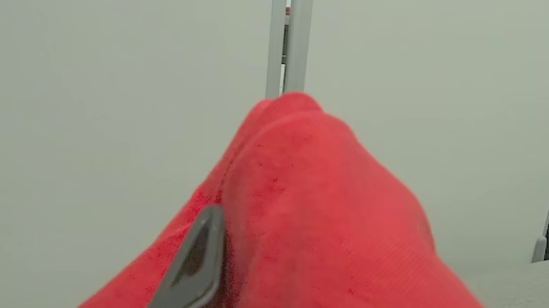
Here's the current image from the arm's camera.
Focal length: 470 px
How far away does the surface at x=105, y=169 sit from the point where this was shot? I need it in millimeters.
713 mm

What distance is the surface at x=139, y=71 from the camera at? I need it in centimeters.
71.8 cm

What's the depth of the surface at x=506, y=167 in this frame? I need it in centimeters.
128.5 cm

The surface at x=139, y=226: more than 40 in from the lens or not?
no

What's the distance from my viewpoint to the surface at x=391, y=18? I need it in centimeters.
97.3 cm

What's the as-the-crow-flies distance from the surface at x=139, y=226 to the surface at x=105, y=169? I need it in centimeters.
11.4 cm

